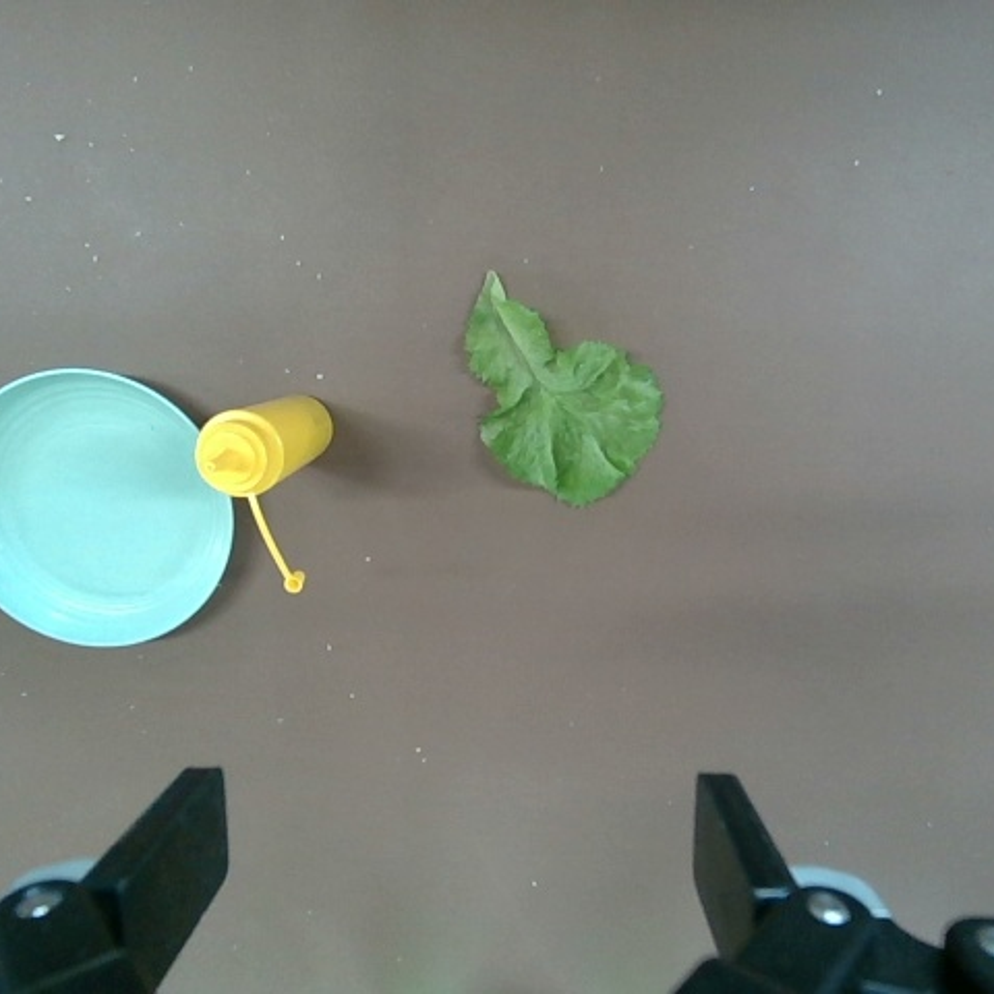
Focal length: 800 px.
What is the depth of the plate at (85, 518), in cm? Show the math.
True size ≈ 19.8 cm
Opposite edges: (26, 378), (145, 640)
Apparent size = sqrt((145 - 26)^2 + (640 - 378)^2) = 288 px
Distance from the camera = focal length * true size / apparent size = 800 * 19.8 / 288 = 55.0 cm
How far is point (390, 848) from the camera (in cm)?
64.3
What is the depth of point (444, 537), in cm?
58.9
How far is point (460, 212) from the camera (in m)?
0.541
